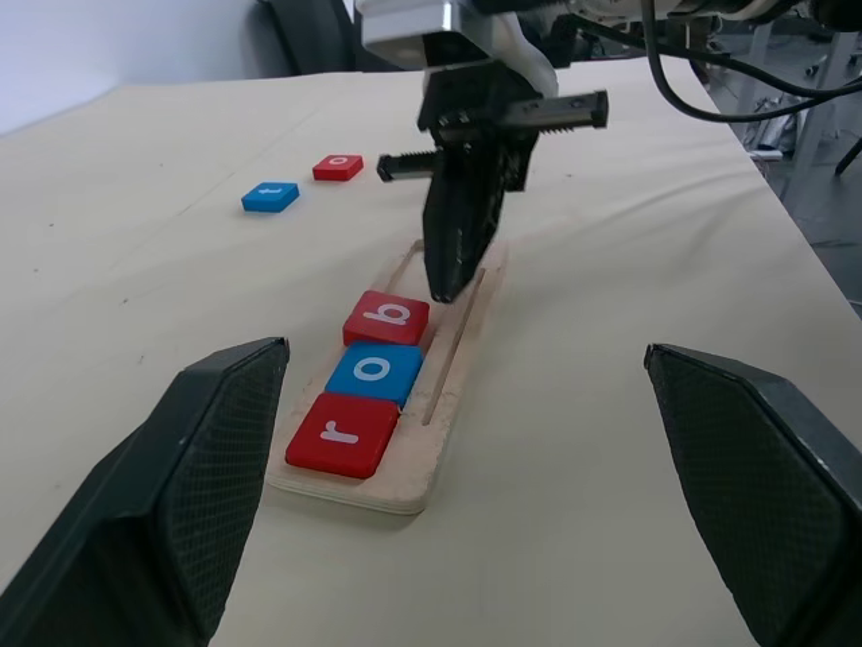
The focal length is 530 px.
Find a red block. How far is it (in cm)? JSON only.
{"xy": [342, 437], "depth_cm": 17.4}
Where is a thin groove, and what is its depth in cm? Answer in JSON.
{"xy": [468, 310], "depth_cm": 22.9}
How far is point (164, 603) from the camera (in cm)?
6.1
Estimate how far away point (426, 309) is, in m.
0.22
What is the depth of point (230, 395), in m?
0.07
